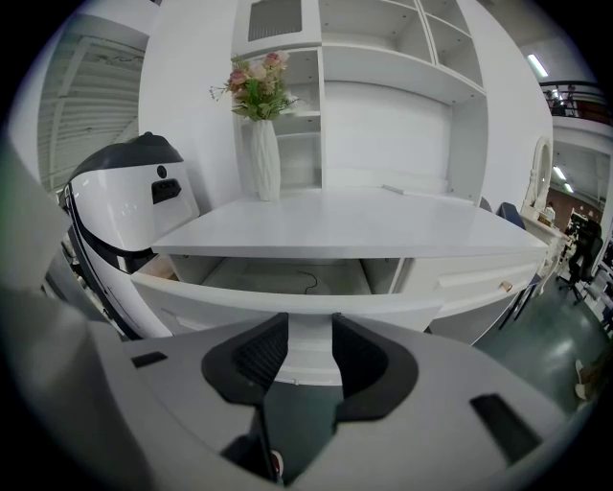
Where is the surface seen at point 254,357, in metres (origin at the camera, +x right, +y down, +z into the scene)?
(-0.030, 0.060, 0.064)

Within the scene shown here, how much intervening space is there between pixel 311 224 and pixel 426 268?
0.534ft

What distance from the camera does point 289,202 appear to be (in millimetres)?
337

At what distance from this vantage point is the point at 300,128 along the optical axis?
0.48 metres

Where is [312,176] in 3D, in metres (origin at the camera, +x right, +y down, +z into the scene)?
(0.016, -0.330, 0.658)

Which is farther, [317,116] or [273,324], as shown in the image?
[317,116]

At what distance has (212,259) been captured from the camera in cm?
31.6

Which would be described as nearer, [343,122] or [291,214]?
[291,214]

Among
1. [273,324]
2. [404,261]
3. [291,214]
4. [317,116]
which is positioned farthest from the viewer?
[317,116]

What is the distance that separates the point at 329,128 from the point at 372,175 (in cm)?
29.3

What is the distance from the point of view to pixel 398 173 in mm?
606

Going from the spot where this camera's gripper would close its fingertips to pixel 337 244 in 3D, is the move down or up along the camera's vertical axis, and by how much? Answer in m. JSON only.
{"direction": "up", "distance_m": 0.054}

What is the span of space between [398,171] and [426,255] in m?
0.68

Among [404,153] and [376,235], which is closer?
[376,235]

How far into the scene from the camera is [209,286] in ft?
0.89

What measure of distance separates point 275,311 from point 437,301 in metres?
0.14

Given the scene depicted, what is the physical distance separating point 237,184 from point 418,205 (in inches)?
31.44

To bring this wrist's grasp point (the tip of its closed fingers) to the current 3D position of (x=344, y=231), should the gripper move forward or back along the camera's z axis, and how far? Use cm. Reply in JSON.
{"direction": "forward", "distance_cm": 7.0}

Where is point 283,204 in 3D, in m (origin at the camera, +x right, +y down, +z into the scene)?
(-0.061, -0.094, 0.324)

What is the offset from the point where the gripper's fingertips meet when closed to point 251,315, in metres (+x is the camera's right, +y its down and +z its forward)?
(-0.043, 0.007, 0.007)

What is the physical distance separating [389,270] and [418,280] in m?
0.04

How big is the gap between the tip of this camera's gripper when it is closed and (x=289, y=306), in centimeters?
1.0

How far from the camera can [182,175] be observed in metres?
0.50

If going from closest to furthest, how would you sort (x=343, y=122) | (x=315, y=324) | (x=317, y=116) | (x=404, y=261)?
1. (x=315, y=324)
2. (x=404, y=261)
3. (x=317, y=116)
4. (x=343, y=122)

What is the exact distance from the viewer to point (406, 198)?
38.8 cm

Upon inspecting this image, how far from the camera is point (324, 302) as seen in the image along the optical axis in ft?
0.36

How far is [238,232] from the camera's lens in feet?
0.63
